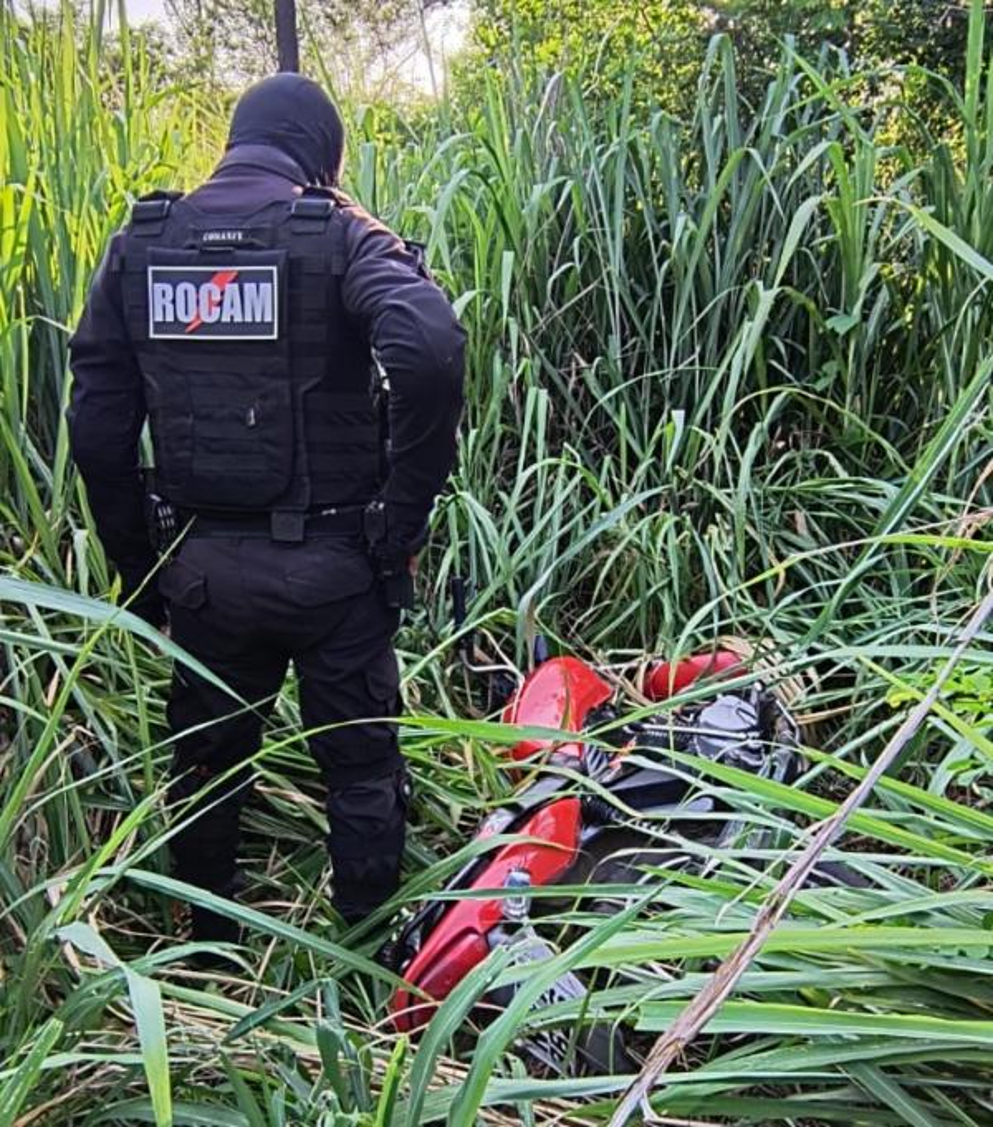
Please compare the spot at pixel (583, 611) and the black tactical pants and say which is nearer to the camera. The black tactical pants
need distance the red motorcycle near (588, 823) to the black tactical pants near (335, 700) 2.0 ft
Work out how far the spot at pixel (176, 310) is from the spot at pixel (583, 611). 4.4 ft
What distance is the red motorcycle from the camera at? 9.4 ft
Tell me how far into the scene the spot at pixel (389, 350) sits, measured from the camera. 9.5 ft
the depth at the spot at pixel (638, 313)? 13.5 ft
